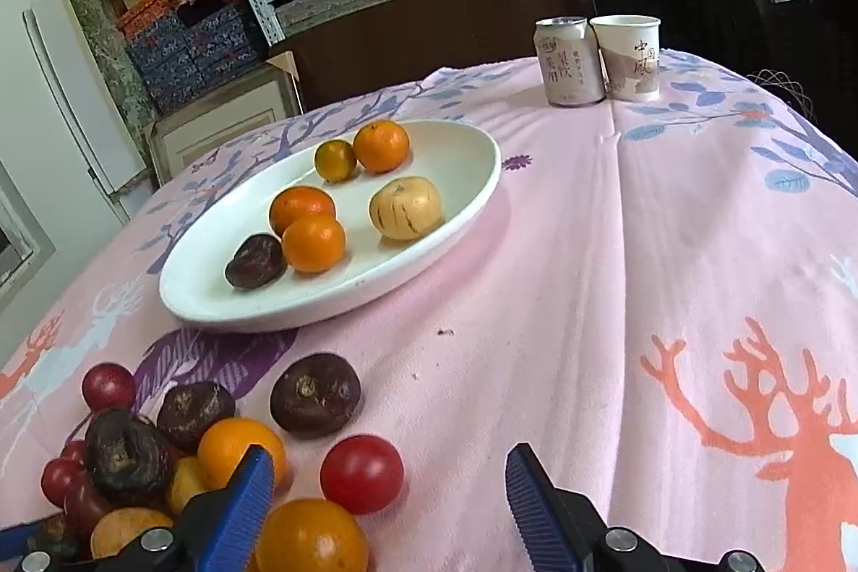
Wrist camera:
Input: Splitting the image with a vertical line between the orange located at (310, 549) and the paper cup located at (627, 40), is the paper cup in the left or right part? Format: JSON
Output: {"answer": "right"}
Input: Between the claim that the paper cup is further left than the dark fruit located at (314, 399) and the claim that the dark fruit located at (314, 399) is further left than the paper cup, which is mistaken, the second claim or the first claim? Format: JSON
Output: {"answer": "the first claim"}
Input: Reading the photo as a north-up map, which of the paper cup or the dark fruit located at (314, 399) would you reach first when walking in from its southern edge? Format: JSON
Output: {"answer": "the dark fruit"}
